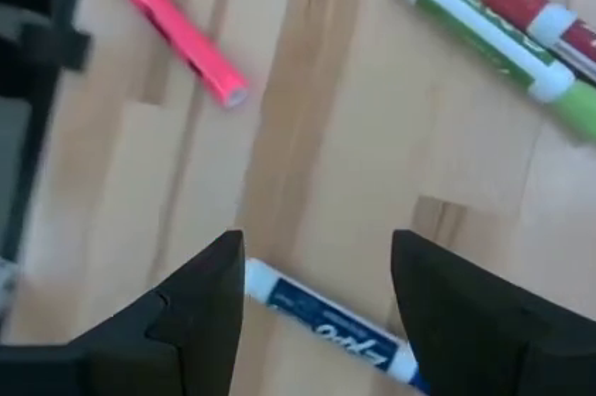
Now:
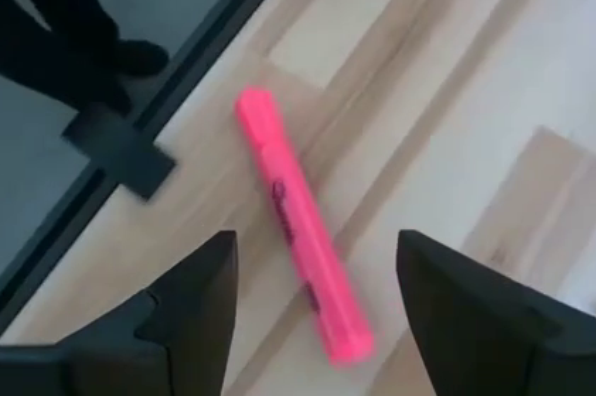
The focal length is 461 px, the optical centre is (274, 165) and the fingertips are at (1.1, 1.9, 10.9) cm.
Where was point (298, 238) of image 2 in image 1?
[174, 36]
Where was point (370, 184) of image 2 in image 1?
out of view
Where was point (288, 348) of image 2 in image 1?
[200, 113]
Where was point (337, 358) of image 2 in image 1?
[226, 107]
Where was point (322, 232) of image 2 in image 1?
[189, 26]
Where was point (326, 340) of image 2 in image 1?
[216, 95]
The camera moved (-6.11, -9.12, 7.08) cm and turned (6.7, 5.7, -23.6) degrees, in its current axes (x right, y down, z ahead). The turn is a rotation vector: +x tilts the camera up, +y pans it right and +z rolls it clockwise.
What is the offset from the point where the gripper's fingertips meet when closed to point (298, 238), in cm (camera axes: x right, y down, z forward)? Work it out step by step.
In image 1: (174, 36)
Lens distortion: small
Corrected for the turn = (174, 36) rotated by (-6.7, -5.7, 23.6) degrees = (179, 51)
Shift in y = 51 - 238 = -187 px
Pixels from centre = 51 - 165 = -114 px
Depth = (focal length × move down - pixels from centre × move ahead) / shift = (461 × (-9.12) - (-114) × 7.08) / (-187) = (-4204.32 - (-807.12)) / (-187) = -3397.2 / (-187) = 18.2 cm
Right of the camera = (x - centre x) × depth / focal length = (298 - 274) × 18.2 / 461 = 0.9 cm
Down from the camera = (y - centre y) × depth / focal length = (238 - 165) × 18.2 / 461 = 2.9 cm
Offset = (right, down, depth) - fingertips = (0.9, 2.9, 18.2) - (1.1, 1.9, 10.9) = (-0.2, 1.0, 7.3) cm
Between the fingers? no
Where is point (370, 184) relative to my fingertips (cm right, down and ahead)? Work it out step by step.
In image 1: out of view, so can't triangulate
Depth ≈ 19.8 cm
Right of the camera = (x - centre x) × depth / focal length = (370 - 274) × 19.8 / 461 = 4.1 cm
Down from the camera = (y - centre y) × depth / focal length = (184 - 165) × 19.8 / 461 = 0.8 cm
Offset = (right, down, depth) - fingertips = (4.1, 0.8, 19.8) - (1.1, 1.9, 10.9) = (3.0, -1.1, 8.9) cm
Between the fingers? no
